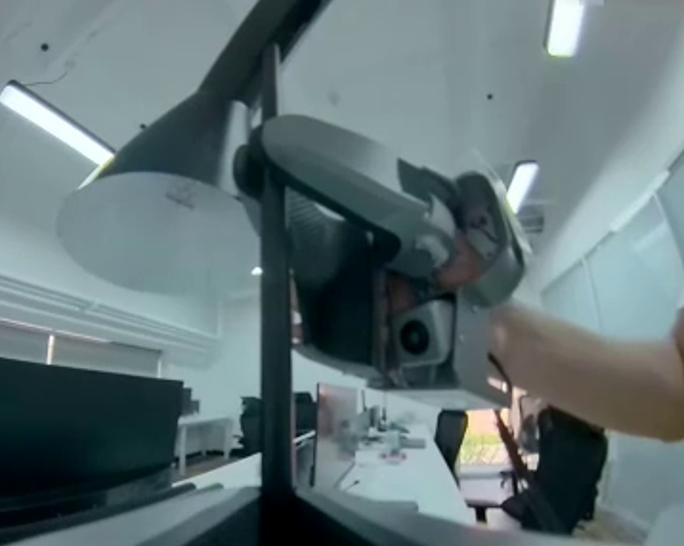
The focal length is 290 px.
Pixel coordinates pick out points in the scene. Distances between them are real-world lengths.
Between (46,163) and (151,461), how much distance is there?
3323 mm

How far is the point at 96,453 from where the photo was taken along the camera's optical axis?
1.120 feet

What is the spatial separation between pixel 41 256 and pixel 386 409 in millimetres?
4718

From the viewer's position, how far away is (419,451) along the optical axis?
184.1 cm

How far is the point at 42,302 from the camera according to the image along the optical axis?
1908 millimetres

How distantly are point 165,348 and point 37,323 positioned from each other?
6.685ft

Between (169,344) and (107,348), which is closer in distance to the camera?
(107,348)

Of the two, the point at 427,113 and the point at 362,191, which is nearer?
the point at 362,191

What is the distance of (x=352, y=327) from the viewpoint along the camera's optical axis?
157mm

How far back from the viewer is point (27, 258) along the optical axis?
74.31 inches

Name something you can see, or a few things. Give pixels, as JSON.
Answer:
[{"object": "stem", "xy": [272, 443]}, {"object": "shade", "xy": [161, 214]}]

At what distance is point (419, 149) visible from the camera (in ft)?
10.278

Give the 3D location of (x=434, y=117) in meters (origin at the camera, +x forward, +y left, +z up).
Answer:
(2.751, -0.901, 1.479)

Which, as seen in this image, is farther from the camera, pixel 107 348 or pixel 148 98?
pixel 107 348

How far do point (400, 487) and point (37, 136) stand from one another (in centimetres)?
385.8

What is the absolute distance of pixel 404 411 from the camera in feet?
12.463

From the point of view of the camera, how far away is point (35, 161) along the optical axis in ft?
6.207

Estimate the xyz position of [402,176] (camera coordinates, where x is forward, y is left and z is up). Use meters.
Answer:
(0.124, -0.025, 0.040)
